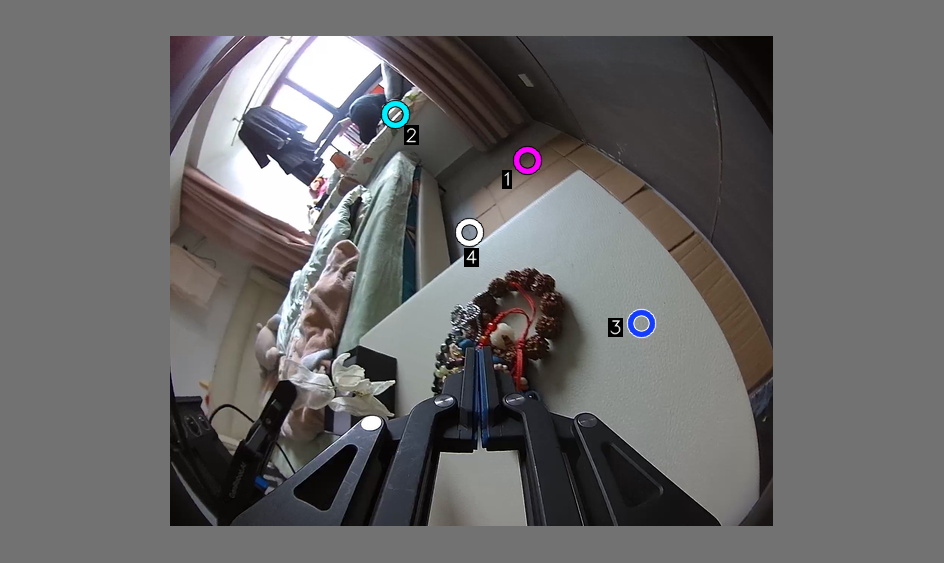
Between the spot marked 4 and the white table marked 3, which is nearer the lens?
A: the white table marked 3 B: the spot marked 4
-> A: the white table marked 3
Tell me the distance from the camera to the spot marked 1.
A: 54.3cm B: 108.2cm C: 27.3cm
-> B: 108.2cm
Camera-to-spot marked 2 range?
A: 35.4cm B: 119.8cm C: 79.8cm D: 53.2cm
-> B: 119.8cm
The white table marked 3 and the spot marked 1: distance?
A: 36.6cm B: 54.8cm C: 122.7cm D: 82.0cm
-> C: 122.7cm
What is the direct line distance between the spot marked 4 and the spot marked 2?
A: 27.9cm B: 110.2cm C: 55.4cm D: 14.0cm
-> B: 110.2cm
